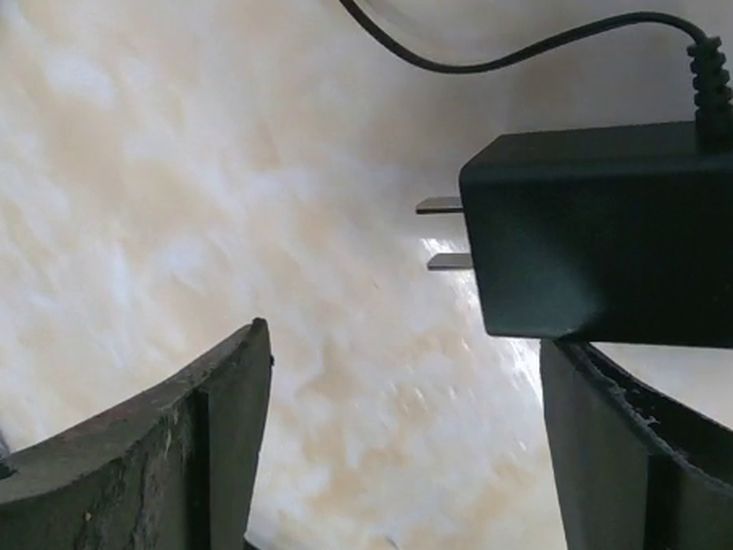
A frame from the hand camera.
Prompt: What distance separates the black plug at (611, 210) from the camera?
Response: approx. 11.5 cm

Prompt: Is the black plug at (611, 210) positioned to the left or right of the gripper in this frame?
Response: right

